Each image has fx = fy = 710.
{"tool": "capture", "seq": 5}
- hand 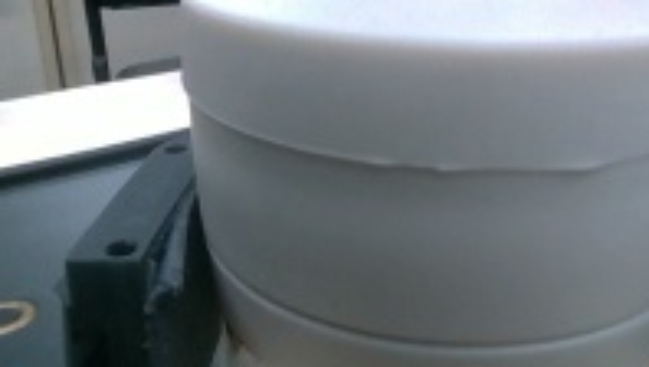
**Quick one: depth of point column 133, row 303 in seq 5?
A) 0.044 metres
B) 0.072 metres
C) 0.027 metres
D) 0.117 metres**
B

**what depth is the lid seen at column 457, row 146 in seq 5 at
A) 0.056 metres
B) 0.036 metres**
A

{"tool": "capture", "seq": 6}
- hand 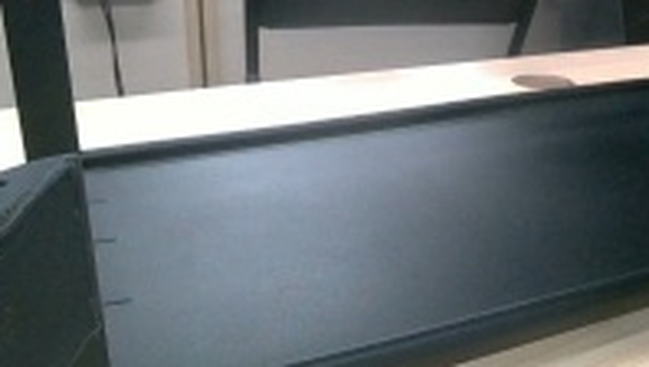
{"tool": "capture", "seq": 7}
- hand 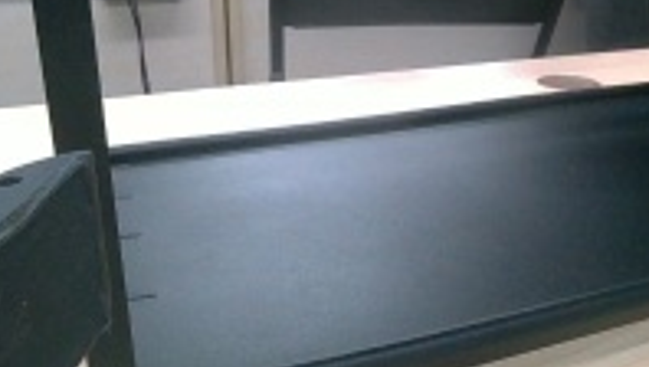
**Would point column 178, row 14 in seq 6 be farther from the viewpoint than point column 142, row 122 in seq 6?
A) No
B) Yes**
B

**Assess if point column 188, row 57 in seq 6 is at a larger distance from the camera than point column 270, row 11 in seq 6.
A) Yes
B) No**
A

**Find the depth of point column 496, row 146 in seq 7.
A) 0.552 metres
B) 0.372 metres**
B

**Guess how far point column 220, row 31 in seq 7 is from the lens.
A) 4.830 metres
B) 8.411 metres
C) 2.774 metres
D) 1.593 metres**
D

